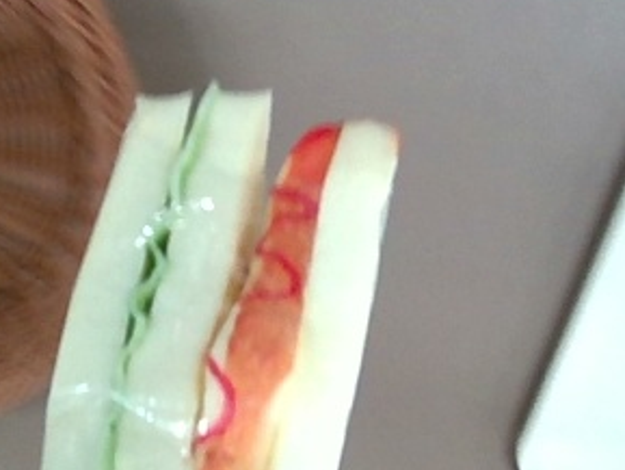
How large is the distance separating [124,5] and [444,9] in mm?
157

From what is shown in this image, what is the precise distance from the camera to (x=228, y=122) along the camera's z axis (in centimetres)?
13.5

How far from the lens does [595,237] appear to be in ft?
1.487

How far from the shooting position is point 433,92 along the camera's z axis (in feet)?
1.407

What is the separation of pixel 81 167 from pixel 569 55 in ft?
0.823

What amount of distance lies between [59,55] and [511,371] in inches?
11.55

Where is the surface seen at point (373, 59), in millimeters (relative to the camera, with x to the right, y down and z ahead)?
(30, -88, 424)

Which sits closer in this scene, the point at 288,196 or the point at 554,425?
the point at 288,196

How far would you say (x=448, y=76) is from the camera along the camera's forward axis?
1.401 ft

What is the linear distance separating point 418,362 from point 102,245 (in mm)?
363

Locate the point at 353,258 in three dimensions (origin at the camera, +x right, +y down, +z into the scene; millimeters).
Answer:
(6, 4, 122)

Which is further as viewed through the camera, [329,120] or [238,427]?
[329,120]

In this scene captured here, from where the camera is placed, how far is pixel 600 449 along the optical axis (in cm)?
48.6

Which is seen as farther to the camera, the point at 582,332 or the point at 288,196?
the point at 582,332

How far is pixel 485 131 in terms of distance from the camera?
435 mm

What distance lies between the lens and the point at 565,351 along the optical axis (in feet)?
1.534

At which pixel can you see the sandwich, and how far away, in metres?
[219,442], 0.114 metres

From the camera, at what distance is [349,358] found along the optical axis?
11.8 centimetres
